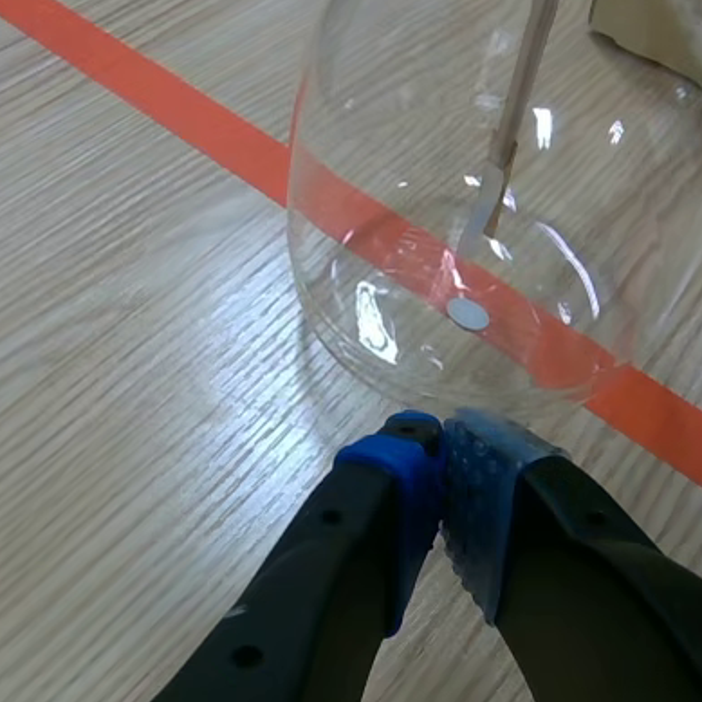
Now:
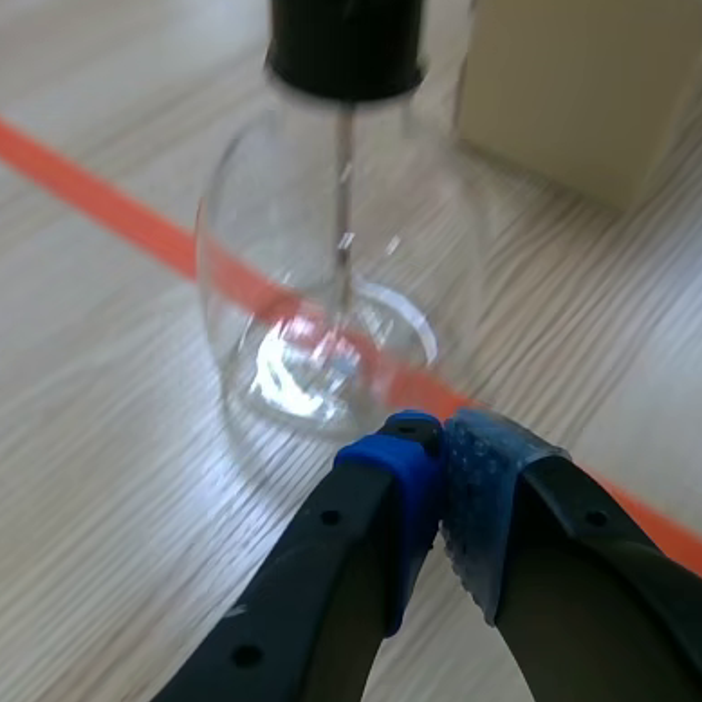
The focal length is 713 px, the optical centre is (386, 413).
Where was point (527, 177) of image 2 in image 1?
[689, 80]
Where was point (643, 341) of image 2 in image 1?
out of view
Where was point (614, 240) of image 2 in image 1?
out of view
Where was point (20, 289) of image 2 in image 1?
[22, 186]
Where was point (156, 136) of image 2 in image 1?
out of view
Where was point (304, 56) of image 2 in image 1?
out of view
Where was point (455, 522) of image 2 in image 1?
on the gripper
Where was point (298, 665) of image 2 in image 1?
on the gripper
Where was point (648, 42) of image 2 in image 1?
out of view
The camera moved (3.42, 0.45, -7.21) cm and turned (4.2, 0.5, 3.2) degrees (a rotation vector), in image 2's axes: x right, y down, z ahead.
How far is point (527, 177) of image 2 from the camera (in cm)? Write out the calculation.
In image 1: (689, 80)
Lens distortion: small
With the camera's turn undone = (689, 80) rotated by (-4.2, -0.5, -3.2) degrees = (655, 127)
Disparity in x = 655 - 527 = 128 px
Pixels from centre = 655 - 386 = 269 px
Depth = (focal length · move right - pixels from centre · move ahead) / disparity = (713 · 3.42 - 269 · (-7.21)) / 128 = (2438.46 - (-1939.49)) / 128 = 4377.95 / 128 = 34.2 cm
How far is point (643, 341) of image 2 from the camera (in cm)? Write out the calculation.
In image 1: out of view, so can't triangulate
Depth by eye ≈ 28.2 cm
